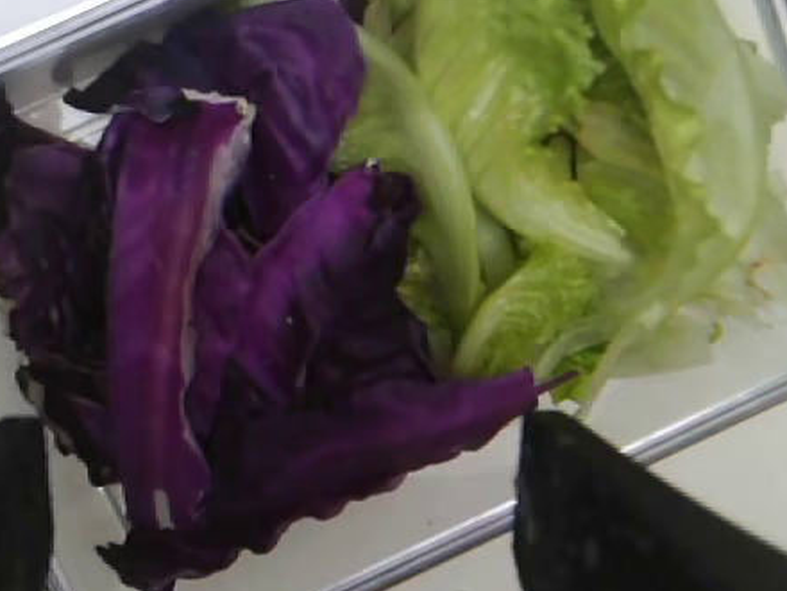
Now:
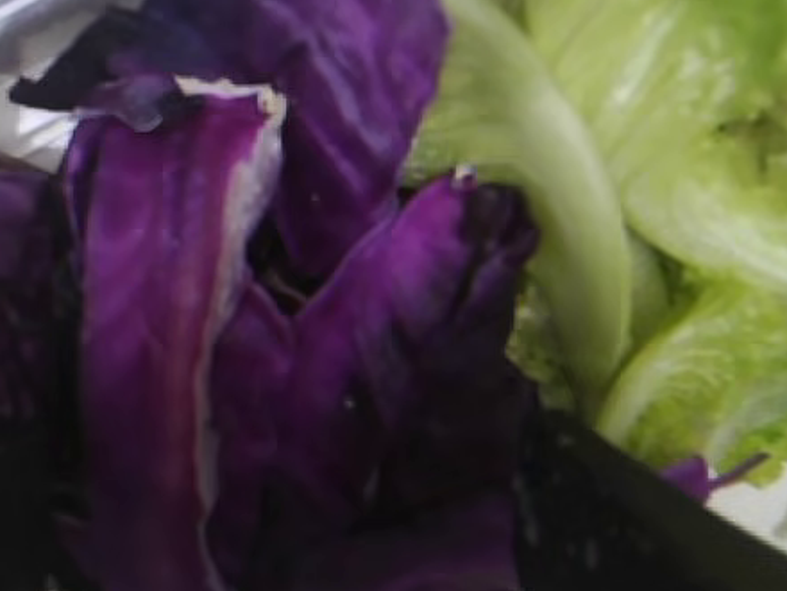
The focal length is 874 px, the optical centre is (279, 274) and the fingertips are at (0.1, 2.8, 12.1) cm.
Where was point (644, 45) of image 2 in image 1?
[489, 82]
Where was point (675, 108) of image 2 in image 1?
[506, 124]
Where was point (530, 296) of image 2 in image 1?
[419, 256]
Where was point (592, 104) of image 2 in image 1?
[455, 120]
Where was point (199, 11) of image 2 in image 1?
[200, 46]
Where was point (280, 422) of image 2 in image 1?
[240, 328]
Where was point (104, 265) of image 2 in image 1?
[127, 209]
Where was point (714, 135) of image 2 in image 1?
[535, 144]
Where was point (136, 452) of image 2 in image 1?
[141, 335]
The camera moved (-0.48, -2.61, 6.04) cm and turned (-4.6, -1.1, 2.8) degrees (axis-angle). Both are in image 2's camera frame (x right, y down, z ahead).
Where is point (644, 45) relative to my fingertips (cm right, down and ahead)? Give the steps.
Same point in image 1: (489, 82)
Lens distortion: small
With the camera's turn undone = (489, 82) rotated by (4.6, 1.1, -2.8) degrees = (500, -5)
Shift in x = 500 - 644 = -144 px
Pixels from centre = 500 - 279 = 221 px
Depth = (focal length · move right - pixels from centre · move ahead) / shift = (874 · (-0.48) - 221 · 6.04) / (-144) = (-419.52 - 1334.84) / (-144) = -1754.36 / (-144) = 12.2 cm
Right of the camera = (x - centre x) · depth / focal length = (644 - 279) · 12.2 / 874 = 5.1 cm
Down from the camera = (y - centre y) · depth / focal length = (45 - 274) · 12.2 / 874 = -3.2 cm
Offset = (right, down, depth) - fingertips = (5.1, -3.2, 12.2) - (0.1, 2.8, 12.1) = (5.0, -6.0, 0.1) cm
Is that point where the fingertips would close? no
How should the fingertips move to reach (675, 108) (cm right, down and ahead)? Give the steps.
Same point in image 1: (506, 124)
Lens distortion: small
With the camera's turn undone = (506, 124) rotated by (4.6, 1.1, -2.8) degrees = (519, 38)
Shift in x = 519 - 675 = -156 px
Pixels from centre = 519 - 279 = 240 px
Depth = (focal length · move right - pixels from centre · move ahead) / shift = (874 · (-0.48) - 240 · 6.04) / (-156) = (-419.52 - 1449.6) / (-156) = -1869.12 / (-156) = 12.0 cm
Right of the camera = (x - centre x) · depth / focal length = (675 - 279) · 12.0 / 874 = 5.4 cm
Down from the camera = (y - centre y) · depth / focal length = (108 - 274) · 12.0 / 874 = -2.3 cm
Offset = (right, down, depth) - fingertips = (5.4, -2.3, 12.0) - (0.1, 2.8, 12.1) = (5.3, -5.1, -0.1) cm
Is that point where the fingertips would close? no
